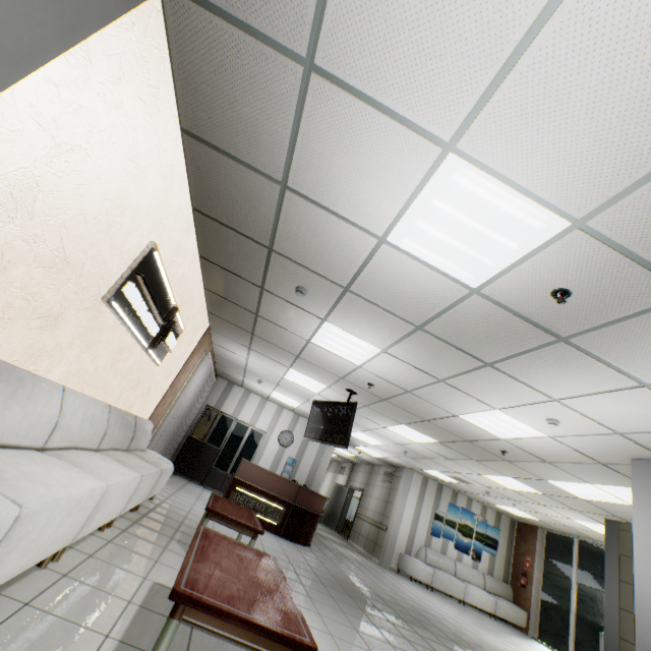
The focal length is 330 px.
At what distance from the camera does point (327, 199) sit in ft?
9.25

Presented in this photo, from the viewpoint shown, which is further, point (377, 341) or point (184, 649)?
point (377, 341)

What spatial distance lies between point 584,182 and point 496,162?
0.51 meters

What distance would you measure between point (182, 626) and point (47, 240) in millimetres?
2871

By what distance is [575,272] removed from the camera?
97.1 inches

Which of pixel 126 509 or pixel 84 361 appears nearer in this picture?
pixel 84 361

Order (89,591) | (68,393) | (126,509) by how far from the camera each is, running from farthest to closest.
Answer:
(126,509), (68,393), (89,591)

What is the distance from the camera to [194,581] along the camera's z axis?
69.4 inches

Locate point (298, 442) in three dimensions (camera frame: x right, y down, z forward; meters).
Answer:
(-0.97, 4.23, 11.71)

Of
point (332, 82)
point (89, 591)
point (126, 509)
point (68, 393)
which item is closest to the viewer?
point (332, 82)

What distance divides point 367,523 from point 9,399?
14058 mm

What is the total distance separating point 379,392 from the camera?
6.45 meters

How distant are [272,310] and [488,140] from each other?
3.82 metres

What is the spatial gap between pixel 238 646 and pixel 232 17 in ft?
14.1

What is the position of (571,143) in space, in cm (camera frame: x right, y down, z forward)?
(136, -100, 180)

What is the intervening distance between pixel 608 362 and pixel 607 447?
2.37 m

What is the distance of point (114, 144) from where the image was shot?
2.22 m

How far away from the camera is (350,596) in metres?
5.34

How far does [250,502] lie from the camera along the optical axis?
7.70m

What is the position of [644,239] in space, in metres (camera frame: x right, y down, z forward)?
(2.03, -0.55, 2.07)

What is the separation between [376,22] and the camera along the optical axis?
5.54 feet

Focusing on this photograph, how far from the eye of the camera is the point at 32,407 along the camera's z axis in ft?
7.63
